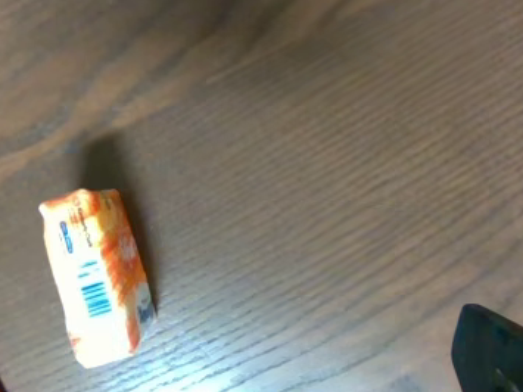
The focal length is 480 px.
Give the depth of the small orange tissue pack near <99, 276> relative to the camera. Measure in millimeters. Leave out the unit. 204
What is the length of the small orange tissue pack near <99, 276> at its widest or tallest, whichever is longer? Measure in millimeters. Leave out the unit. 74
